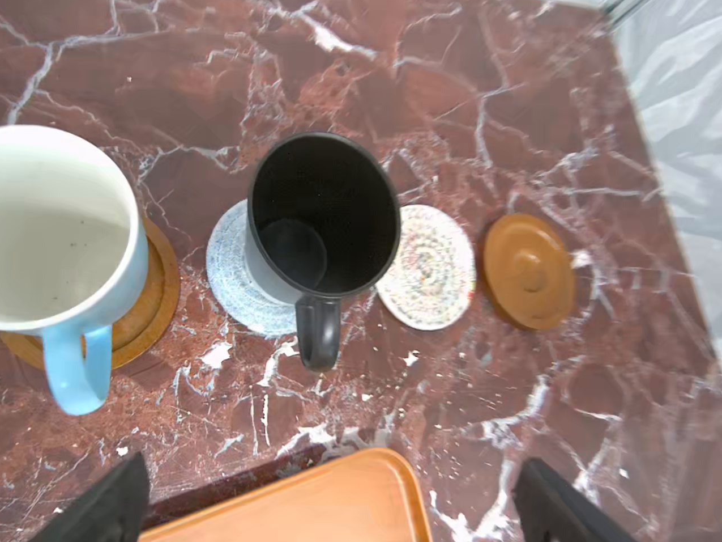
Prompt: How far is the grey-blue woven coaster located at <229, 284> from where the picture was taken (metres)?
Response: 0.277m

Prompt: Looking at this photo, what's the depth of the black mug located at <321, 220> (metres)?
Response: 0.290m

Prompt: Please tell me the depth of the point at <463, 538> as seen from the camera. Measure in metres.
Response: 0.311m

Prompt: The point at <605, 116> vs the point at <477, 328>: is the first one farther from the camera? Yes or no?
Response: Yes

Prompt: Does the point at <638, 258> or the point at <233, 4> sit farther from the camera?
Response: The point at <638, 258>

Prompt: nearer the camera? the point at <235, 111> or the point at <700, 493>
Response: The point at <235, 111>

